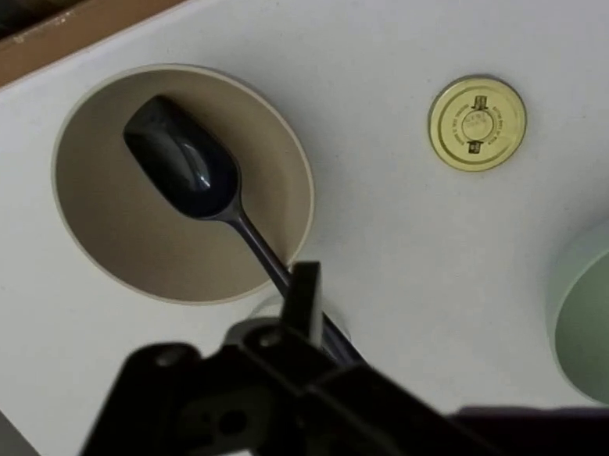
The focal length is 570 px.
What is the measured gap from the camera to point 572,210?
40.5 centimetres

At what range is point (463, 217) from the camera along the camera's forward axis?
1.358 ft

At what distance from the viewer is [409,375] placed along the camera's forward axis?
477mm

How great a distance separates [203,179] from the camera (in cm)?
36.8

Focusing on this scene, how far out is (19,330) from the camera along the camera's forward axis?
484mm

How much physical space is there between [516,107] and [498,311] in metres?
0.169

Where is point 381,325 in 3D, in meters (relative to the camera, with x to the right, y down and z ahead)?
(0.062, 0.078, 0.458)

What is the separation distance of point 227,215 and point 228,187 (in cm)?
1.7

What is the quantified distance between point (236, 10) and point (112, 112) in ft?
0.330

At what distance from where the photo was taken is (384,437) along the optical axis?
0.268 feet

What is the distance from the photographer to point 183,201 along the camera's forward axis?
376 millimetres

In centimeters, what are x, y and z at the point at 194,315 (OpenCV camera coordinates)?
(-8.5, 6.8, 46.4)

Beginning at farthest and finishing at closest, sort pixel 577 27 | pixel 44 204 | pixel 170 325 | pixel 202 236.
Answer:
pixel 170 325
pixel 44 204
pixel 202 236
pixel 577 27

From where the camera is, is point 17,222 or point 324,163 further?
point 17,222

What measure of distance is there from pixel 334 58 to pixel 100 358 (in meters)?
0.304

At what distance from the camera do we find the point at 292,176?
1.213 ft

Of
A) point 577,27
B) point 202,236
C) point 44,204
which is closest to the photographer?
point 577,27

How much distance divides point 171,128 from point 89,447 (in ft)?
0.991

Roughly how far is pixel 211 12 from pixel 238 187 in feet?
0.381

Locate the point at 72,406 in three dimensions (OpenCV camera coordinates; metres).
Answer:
(-0.192, 0.150, 0.512)

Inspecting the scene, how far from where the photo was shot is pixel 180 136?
14.64 inches

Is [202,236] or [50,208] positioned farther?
[50,208]

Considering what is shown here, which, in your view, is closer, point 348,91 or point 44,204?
point 348,91
